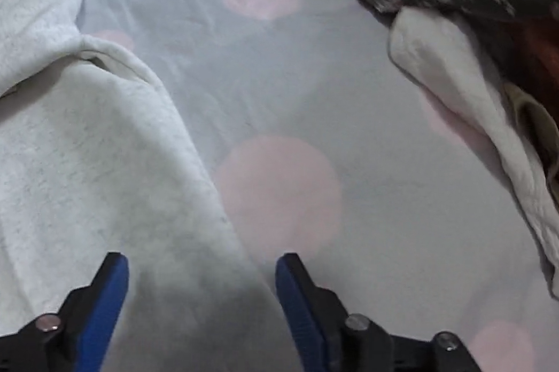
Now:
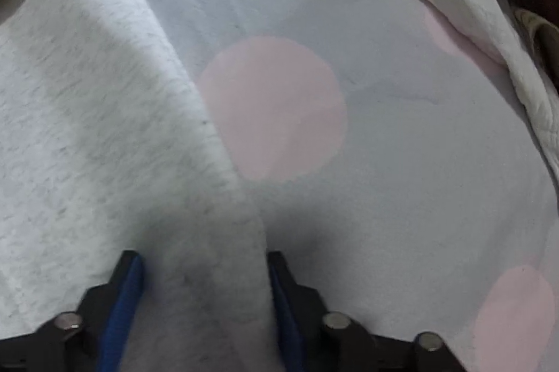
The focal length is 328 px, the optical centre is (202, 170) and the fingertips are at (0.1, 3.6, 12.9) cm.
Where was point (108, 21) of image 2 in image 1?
[139, 121]
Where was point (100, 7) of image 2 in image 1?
[131, 105]
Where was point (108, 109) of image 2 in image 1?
[139, 199]
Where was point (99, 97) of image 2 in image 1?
[132, 189]
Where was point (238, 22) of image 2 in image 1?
[250, 120]
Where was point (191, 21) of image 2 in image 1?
[209, 118]
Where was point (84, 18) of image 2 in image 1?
[117, 114]
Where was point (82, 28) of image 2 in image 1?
[115, 123]
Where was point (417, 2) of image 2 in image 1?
[413, 86]
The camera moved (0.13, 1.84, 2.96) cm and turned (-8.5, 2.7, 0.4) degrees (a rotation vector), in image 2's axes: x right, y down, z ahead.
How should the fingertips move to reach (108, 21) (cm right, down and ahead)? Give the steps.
In image 1: (139, 121)
Lens distortion: too large to triangulate
Depth ~ 14.3 cm
Right of the camera ~ -4.6 cm
Down from the camera ~ -7.2 cm
Offset = (right, down, depth) - fingertips = (-4.6, -7.2, 14.3) - (0.1, 3.6, 12.9) = (-4.7, -10.8, 1.4) cm
Between the fingers? no
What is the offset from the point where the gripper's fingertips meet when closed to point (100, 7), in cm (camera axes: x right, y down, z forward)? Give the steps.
In image 1: (131, 105)
Lens distortion: too large to triangulate
Depth ~ 14.7 cm
Right of the camera ~ -5.2 cm
Down from the camera ~ -8.4 cm
Offset = (right, down, depth) - fingertips = (-5.2, -8.4, 14.7) - (0.1, 3.6, 12.9) = (-5.3, -12.0, 1.8) cm
Between the fingers? no
